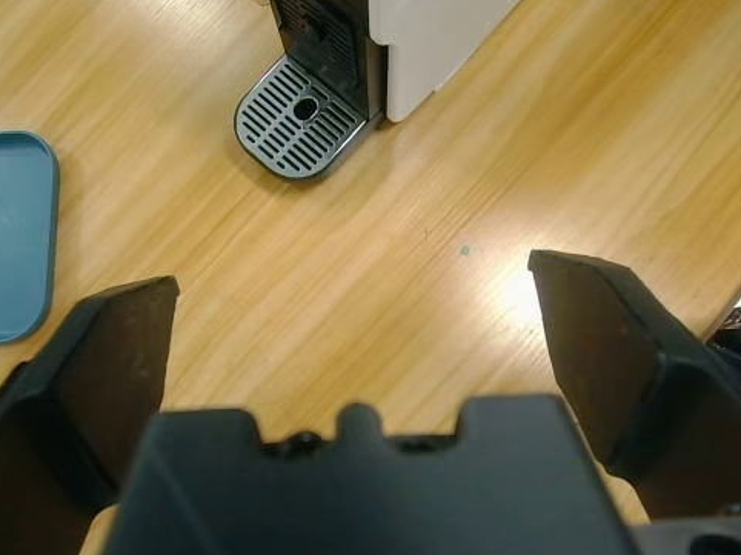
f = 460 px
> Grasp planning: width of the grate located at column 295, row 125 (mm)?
My estimate is 82 mm.
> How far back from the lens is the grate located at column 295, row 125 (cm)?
That's 33.9 cm.
